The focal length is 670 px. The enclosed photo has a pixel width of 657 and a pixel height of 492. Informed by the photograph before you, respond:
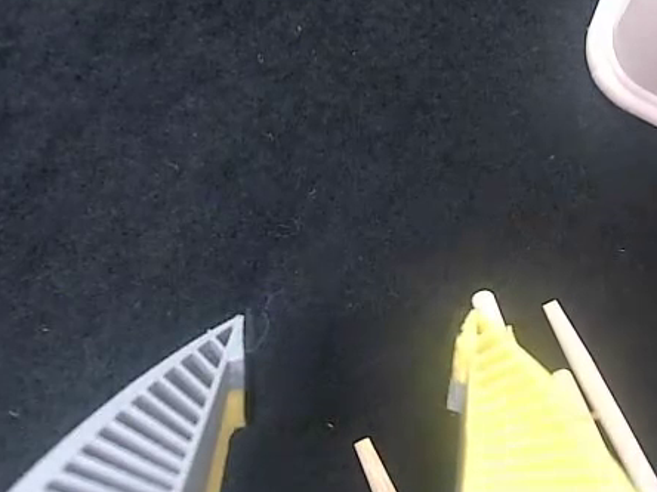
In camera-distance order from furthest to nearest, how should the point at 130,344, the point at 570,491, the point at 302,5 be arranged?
1. the point at 302,5
2. the point at 130,344
3. the point at 570,491

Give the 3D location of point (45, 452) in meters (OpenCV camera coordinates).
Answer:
(-0.062, 0.045, 0.147)

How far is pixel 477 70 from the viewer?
184 millimetres

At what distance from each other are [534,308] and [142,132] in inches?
4.25

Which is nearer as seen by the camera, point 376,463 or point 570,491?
point 570,491

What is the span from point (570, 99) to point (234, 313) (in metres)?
0.109

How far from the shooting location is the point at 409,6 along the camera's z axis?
186mm

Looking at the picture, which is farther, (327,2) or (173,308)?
(327,2)

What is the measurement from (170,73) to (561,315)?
11.7 cm

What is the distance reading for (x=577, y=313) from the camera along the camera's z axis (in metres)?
0.172

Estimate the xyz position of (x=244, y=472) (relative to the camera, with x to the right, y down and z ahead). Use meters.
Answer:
(-0.019, 0.051, 0.153)

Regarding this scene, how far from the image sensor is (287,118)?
0.173 m

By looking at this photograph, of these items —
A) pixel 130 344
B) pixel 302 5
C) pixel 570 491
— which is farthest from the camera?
pixel 302 5

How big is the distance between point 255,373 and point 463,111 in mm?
88

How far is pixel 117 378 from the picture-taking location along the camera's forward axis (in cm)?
15.3

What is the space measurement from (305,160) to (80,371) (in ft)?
0.241

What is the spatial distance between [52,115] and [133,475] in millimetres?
106

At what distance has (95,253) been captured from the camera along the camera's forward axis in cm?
15.9

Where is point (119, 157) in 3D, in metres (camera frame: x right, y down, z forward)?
(-0.051, -0.022, 0.165)

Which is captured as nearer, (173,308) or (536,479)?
(536,479)

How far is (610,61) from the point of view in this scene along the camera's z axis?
185mm

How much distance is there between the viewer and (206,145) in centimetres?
16.9

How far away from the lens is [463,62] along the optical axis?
0.184 m
